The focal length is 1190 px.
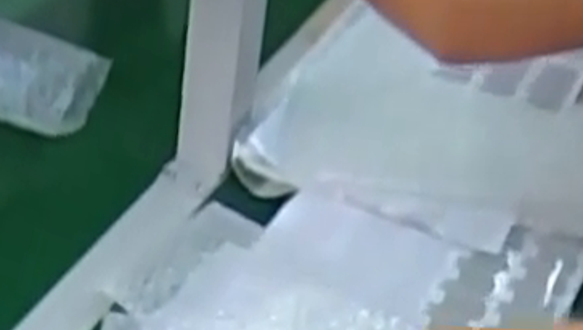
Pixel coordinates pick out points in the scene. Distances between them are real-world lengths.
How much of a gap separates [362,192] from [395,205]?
25 millimetres

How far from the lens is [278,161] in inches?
33.36

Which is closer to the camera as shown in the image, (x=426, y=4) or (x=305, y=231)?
(x=426, y=4)

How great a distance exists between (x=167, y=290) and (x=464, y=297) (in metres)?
0.194

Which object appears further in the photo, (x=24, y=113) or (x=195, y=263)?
(x=24, y=113)

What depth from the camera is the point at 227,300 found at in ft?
2.345

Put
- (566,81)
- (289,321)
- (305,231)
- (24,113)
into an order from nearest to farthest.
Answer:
(289,321)
(305,231)
(24,113)
(566,81)

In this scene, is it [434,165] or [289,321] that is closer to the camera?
[289,321]

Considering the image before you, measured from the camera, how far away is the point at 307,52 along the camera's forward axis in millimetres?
1045

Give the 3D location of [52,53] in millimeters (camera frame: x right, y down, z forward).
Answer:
(-185, -86, 913)

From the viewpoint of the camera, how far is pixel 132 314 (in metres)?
0.713

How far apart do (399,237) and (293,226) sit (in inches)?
2.86

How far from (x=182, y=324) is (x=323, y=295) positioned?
0.312 ft

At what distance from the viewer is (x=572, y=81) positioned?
0.984 m

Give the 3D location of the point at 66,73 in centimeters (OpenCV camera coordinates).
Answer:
(-17.4, -7.1, 91.6)

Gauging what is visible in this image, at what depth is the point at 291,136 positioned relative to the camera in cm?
85.4

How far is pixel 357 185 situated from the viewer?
2.733ft

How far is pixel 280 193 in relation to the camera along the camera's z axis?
87.0cm

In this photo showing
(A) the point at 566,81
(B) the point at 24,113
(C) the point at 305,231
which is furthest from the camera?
(A) the point at 566,81

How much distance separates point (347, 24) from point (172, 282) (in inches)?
15.31

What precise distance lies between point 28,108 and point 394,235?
0.289 meters

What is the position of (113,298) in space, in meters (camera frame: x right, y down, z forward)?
(-0.111, 0.083, 0.734)

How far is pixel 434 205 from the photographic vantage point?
83.5 cm
